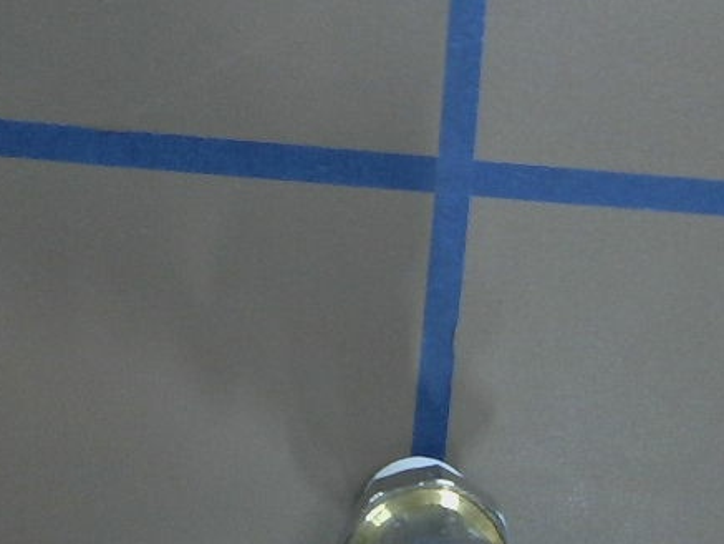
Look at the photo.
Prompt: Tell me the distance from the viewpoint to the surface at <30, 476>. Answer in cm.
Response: 22.2

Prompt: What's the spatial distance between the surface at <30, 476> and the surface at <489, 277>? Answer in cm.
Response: 14.0

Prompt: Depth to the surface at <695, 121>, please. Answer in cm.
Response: 20.9

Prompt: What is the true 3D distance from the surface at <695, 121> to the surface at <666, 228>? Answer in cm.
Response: 3.0

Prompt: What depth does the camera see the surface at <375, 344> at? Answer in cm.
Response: 21.8

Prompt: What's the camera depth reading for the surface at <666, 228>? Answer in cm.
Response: 21.4

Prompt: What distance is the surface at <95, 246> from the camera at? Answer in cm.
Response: 21.2

